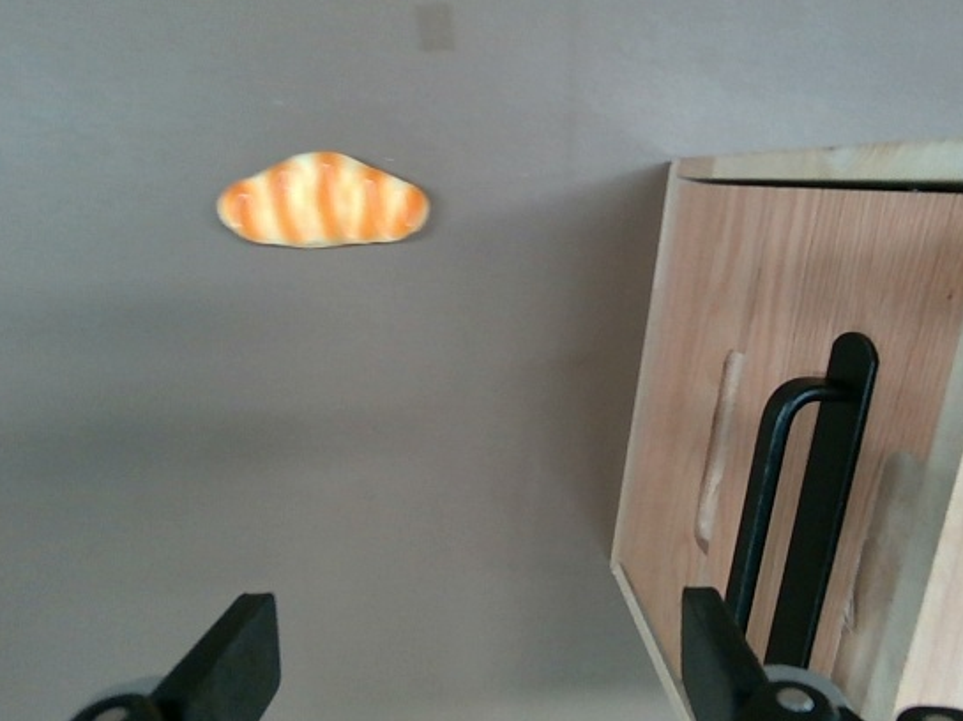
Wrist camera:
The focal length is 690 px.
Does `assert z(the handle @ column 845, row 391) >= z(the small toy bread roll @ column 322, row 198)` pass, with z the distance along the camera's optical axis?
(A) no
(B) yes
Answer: (A)
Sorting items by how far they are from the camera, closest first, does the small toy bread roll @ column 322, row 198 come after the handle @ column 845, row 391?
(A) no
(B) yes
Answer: (B)
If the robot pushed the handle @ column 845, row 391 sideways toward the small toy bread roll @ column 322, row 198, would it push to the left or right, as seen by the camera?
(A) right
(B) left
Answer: (B)
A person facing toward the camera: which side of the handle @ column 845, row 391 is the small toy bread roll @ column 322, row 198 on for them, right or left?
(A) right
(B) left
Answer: (A)
